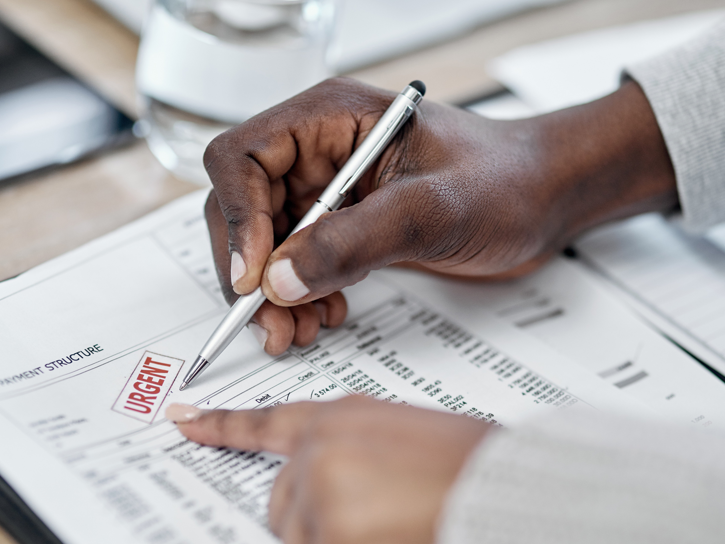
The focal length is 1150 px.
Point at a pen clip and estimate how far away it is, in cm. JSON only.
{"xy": [376, 149], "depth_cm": 38.1}
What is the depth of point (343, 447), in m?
0.312
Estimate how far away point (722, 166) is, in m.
0.442
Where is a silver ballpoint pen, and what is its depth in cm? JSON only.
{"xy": [313, 214], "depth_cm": 37.6}
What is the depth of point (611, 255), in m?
0.463
